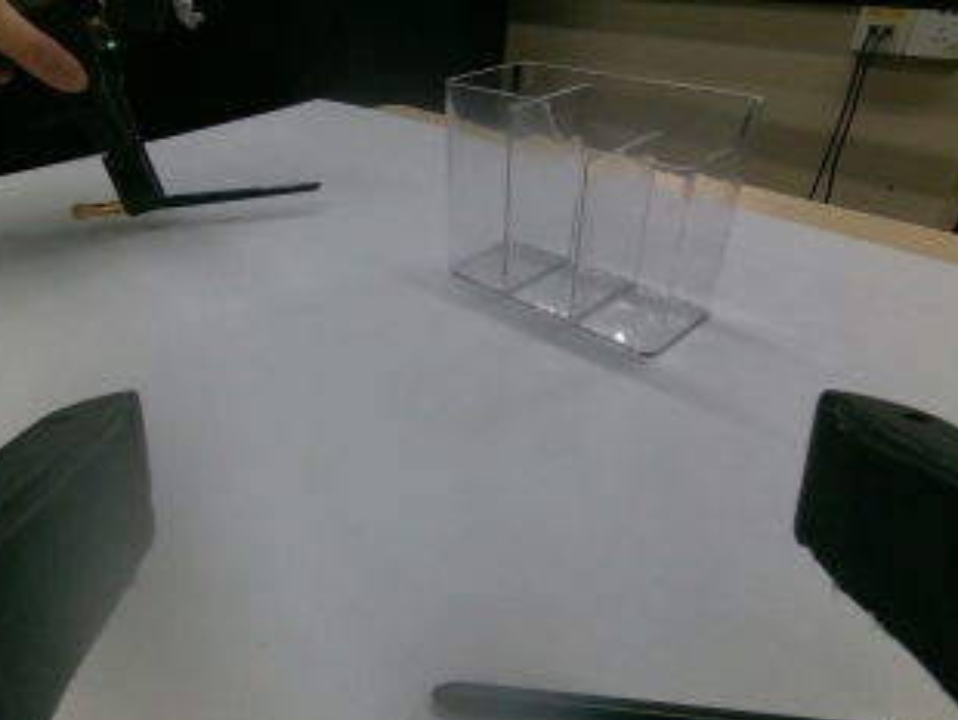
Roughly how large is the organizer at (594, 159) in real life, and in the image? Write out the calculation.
Real span ≈ 13.0 cm
Edge pixels: (449, 187), (727, 228)
Apparent span = √((727 − 449)² + (228 − 187)²) = 281 px
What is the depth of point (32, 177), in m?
0.538
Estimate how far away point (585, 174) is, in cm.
27.5
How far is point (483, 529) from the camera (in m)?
0.217
